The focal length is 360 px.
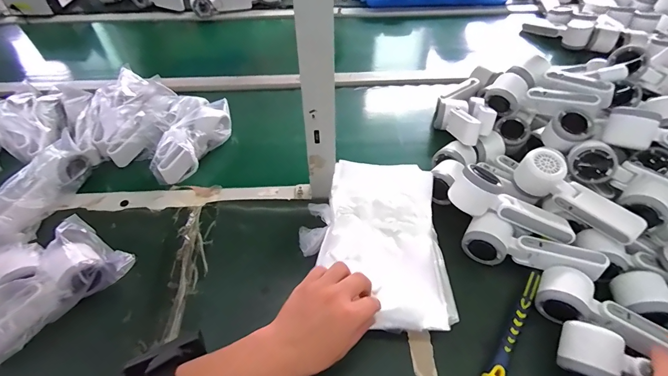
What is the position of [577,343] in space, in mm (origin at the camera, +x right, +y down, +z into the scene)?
(275, 176, 402)

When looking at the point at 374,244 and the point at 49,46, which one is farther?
the point at 49,46

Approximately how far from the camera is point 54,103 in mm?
692

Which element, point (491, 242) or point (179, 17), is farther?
point (179, 17)

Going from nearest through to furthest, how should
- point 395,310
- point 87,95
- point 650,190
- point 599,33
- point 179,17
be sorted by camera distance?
1. point 395,310
2. point 650,190
3. point 87,95
4. point 599,33
5. point 179,17

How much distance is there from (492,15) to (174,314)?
45.17 inches

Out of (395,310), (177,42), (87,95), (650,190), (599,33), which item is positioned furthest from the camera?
(177,42)

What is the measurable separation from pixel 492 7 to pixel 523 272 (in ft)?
2.921

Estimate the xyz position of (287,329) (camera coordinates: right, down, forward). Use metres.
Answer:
(-0.044, 0.133, 0.336)

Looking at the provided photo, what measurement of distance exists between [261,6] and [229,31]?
131 millimetres

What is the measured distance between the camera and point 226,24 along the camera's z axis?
108.7 cm

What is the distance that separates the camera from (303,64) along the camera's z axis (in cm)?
39.6

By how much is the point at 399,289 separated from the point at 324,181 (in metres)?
0.193

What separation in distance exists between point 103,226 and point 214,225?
18.0 cm

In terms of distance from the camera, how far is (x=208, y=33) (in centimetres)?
111.7

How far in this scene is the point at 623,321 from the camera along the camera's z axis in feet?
1.388

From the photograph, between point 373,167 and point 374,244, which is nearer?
point 374,244

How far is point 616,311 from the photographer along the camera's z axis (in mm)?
429

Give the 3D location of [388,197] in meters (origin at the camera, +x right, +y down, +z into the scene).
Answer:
(0.078, 0.013, 0.509)

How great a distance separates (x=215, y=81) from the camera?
2.670ft

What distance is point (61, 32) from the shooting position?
1.058 m

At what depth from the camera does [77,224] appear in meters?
0.481

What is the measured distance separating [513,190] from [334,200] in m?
0.283
